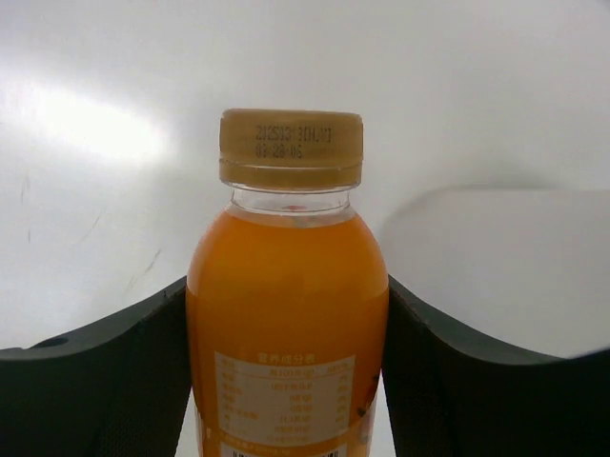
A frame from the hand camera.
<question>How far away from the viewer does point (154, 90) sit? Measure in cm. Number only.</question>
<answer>27.3</answer>
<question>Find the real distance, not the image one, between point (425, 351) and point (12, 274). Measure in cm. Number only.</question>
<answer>31.2</answer>
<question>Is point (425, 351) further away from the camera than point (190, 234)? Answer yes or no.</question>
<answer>No</answer>
